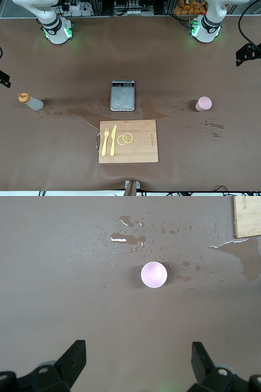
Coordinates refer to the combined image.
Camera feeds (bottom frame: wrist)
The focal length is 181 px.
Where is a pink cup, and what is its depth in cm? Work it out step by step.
Location: (154, 274)
Edges: (141, 275), (167, 275)
Size in pixels = 167 - 141 = 26 px
True size: about 8.0 cm
Distance = focal length * true size / size in pixels = 181 * 8.0 / 26 = 55.7 cm
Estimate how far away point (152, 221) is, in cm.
58.5
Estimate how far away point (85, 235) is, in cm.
59.4
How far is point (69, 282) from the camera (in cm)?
62.2
